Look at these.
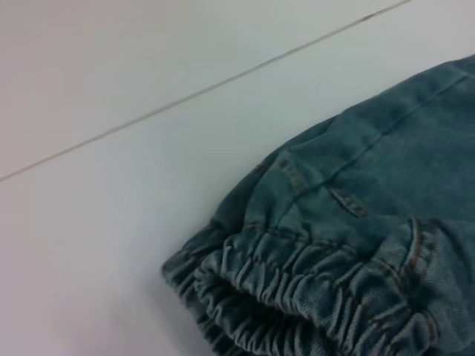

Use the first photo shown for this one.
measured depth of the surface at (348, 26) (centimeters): 43.7
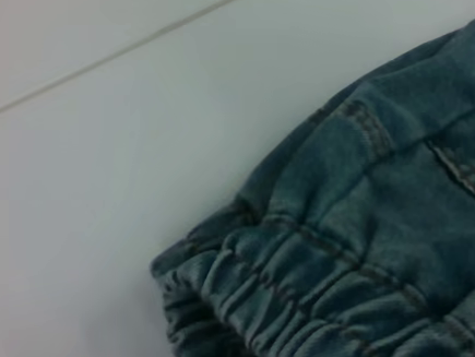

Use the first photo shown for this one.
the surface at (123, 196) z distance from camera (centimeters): 28.9
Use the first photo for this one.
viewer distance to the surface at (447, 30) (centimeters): 43.7
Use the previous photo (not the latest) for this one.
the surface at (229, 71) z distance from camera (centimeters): 38.2
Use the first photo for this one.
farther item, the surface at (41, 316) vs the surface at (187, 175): surface at (187, 175)
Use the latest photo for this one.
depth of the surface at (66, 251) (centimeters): 25.4
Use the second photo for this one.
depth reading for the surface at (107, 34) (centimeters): 32.5
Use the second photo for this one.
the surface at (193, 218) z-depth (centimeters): 26.0
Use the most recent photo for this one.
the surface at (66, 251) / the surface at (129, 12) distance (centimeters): 13.7
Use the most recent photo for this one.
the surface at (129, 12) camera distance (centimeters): 33.4
